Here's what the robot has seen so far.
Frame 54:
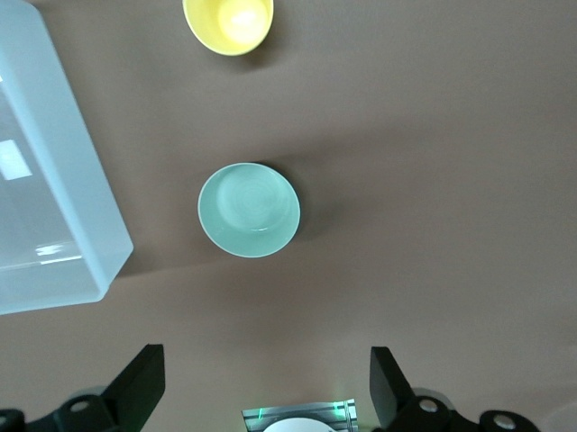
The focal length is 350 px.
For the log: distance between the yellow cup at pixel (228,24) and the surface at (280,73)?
Around 7.3 centimetres.

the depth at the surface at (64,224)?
Around 46.8 centimetres.

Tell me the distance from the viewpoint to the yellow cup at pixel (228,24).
Around 36.7 centimetres.

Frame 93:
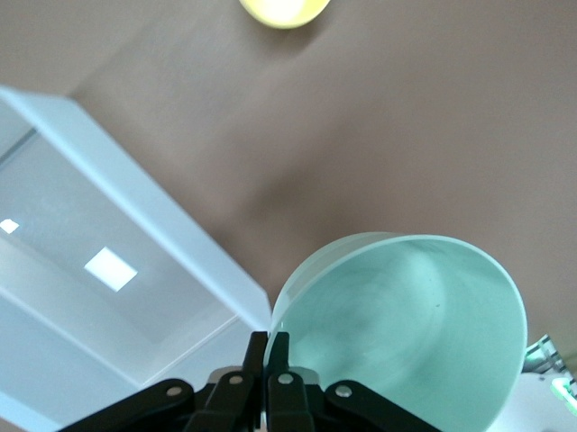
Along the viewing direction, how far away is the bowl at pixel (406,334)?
Around 19.2 centimetres.

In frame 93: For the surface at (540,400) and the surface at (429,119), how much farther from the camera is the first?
Around 11.9 centimetres.

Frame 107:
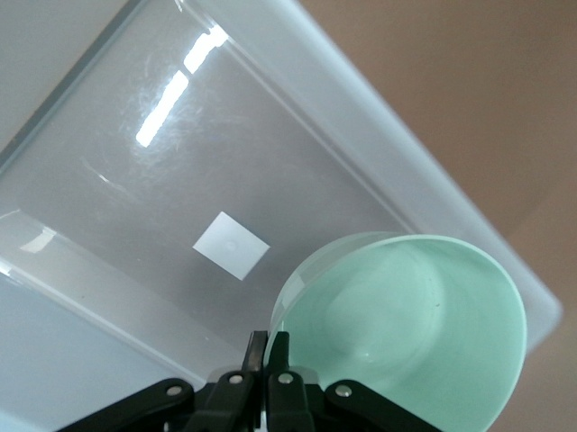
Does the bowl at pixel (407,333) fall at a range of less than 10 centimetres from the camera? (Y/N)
N.

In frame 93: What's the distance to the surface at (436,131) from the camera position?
Around 38.2 centimetres.

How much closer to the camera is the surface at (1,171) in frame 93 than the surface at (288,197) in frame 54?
10.6 centimetres.

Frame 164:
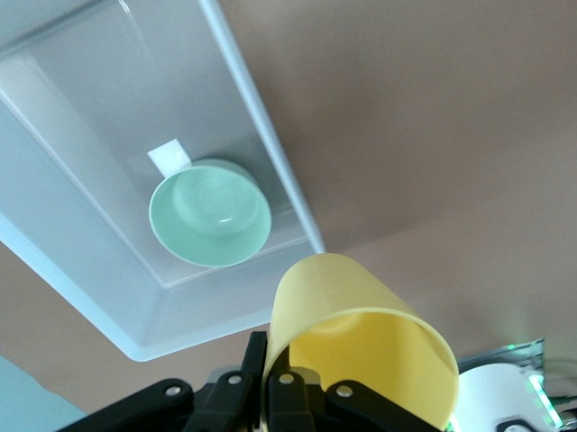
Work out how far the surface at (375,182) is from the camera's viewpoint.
Around 38.7 centimetres.

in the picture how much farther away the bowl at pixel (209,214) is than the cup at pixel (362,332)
Around 20.1 centimetres.

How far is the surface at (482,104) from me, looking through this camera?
Around 34.4 centimetres.

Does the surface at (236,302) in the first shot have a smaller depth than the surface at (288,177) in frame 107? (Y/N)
N.

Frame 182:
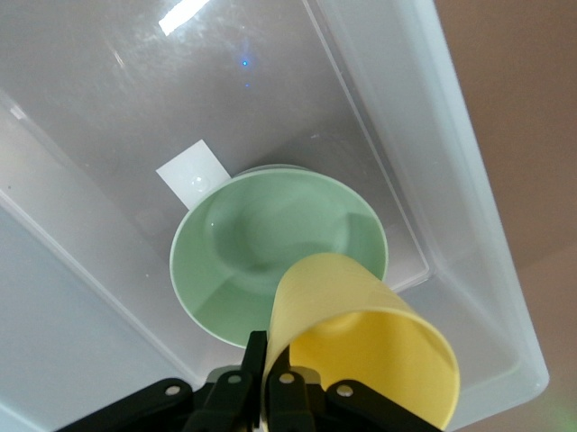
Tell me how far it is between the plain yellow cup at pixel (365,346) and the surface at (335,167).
Around 10.7 centimetres.

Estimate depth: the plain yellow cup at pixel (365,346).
Around 19.4 centimetres.

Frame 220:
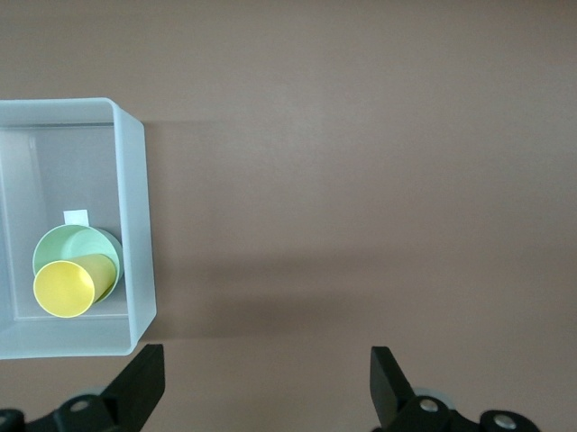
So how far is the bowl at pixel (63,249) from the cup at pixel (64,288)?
Around 9.9 centimetres.

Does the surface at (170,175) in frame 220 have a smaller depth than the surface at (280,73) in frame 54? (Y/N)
N.

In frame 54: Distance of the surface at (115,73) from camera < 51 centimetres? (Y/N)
Y.

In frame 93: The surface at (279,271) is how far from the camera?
Around 42.3 centimetres.

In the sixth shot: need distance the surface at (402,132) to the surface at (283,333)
Around 35.8 centimetres.

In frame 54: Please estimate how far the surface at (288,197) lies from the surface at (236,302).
Around 18.4 centimetres.

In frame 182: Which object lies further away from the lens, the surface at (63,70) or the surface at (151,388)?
The surface at (63,70).

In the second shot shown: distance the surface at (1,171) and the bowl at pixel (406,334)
Around 39.5 centimetres.

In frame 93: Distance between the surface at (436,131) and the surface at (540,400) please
Around 42.2 centimetres.

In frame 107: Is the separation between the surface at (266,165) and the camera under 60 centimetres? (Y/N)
Y.

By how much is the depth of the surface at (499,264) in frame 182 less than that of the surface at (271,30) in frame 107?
5.1 centimetres.

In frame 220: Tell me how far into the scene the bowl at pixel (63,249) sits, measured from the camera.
Around 52.5 centimetres.

